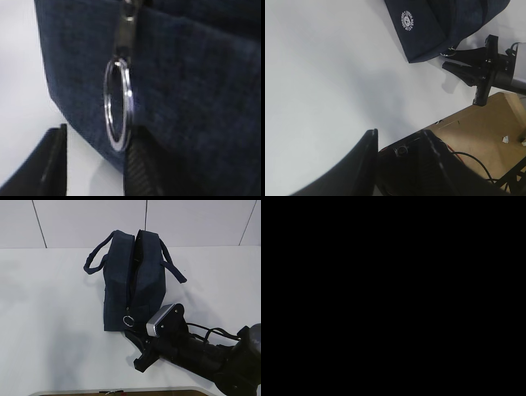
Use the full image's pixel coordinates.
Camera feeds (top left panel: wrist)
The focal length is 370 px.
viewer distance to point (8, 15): 10.5in
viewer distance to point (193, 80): 4.3in
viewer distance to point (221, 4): 3.6in
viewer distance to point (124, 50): 4.5in
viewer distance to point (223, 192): 4.8in
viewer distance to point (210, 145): 4.6in
